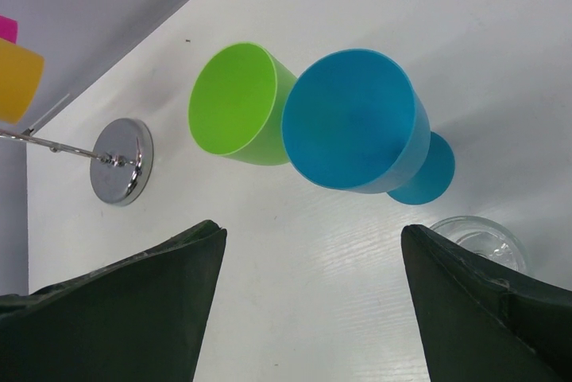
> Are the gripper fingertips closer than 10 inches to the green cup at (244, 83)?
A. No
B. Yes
B.
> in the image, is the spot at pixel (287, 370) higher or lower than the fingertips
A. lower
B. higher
A.
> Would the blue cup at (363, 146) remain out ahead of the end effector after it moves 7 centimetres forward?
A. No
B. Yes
B.
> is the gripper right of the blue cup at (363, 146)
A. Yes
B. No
B.
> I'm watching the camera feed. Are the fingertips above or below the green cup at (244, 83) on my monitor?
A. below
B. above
A.
